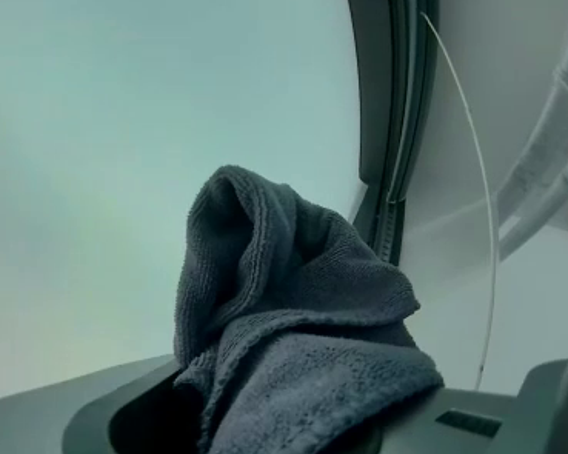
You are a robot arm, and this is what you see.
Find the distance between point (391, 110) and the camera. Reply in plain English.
Point (391, 110) sits 41 cm from the camera.
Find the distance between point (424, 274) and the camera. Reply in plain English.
Point (424, 274) sits 50 cm from the camera.
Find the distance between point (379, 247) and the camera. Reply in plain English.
Point (379, 247) sits 50 cm from the camera.
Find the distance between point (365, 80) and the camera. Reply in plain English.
Point (365, 80) sits 37 cm from the camera.
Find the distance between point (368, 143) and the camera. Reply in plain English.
Point (368, 143) sits 48 cm from the camera.
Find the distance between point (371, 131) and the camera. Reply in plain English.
Point (371, 131) sits 46 cm from the camera.
